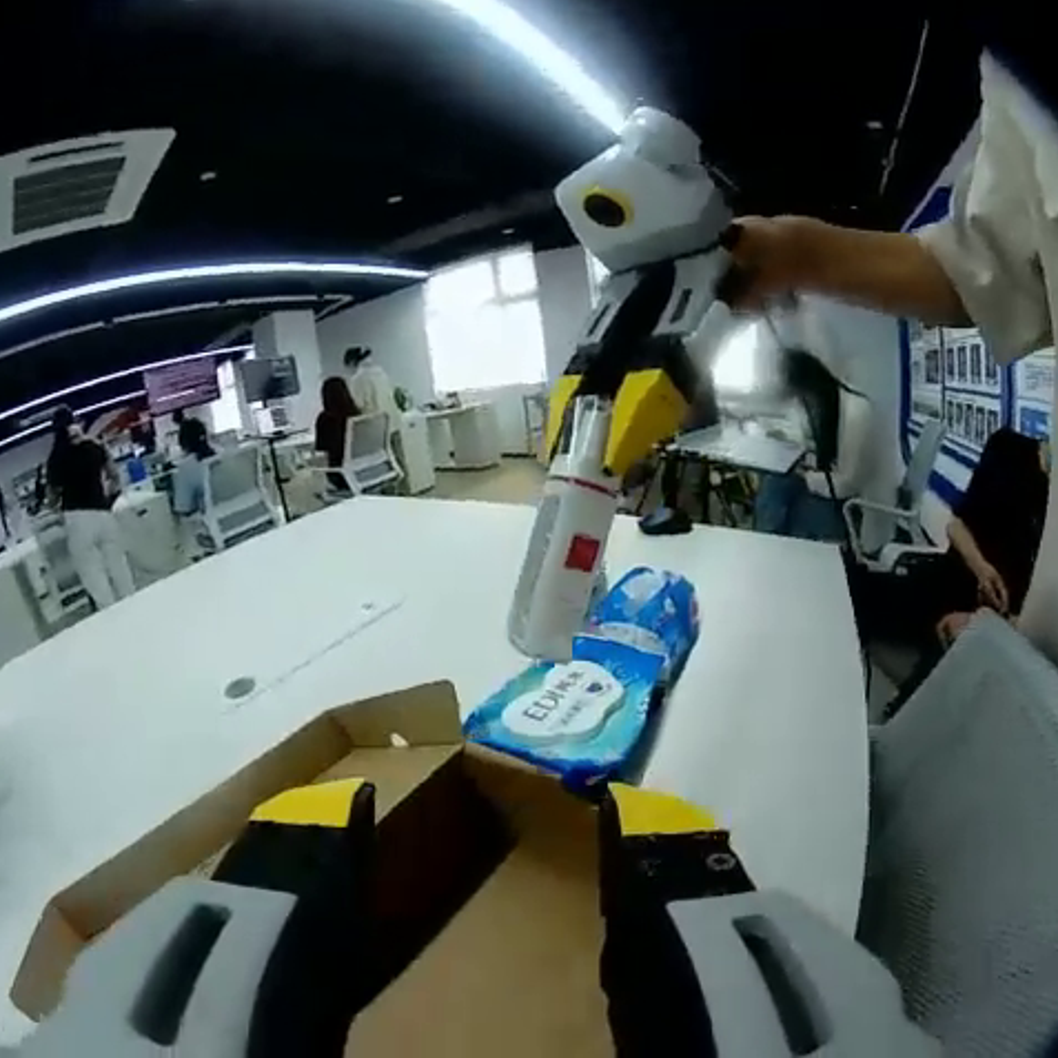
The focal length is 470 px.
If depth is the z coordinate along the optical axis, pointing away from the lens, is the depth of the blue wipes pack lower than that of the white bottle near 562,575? No
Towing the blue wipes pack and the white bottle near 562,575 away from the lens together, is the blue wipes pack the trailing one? No
